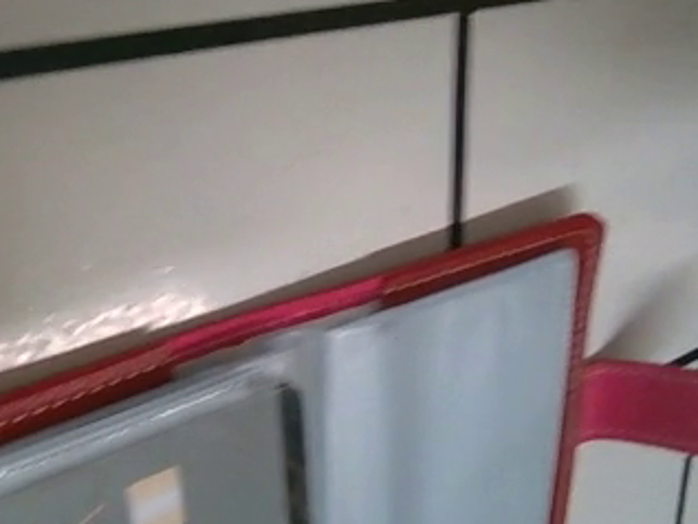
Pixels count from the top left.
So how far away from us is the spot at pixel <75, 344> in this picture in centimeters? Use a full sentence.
The camera is separated from the spot at pixel <75, 344> by 12.2 centimetres.
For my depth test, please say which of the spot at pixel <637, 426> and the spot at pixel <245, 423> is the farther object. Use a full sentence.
In this photo, of the spot at pixel <637, 426> and the spot at pixel <245, 423>, the more distant one is the spot at pixel <637, 426>.
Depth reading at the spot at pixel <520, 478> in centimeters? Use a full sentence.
By my estimate, the spot at pixel <520, 478> is 20.3 centimetres from the camera.
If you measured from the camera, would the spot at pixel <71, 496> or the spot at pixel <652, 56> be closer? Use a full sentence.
In the comparison between the spot at pixel <71, 496> and the spot at pixel <652, 56>, the closer to the camera is the spot at pixel <71, 496>.
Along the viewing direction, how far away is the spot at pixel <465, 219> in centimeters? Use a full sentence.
In camera coordinates, the spot at pixel <465, 219> has a depth of 17.2 centimetres.
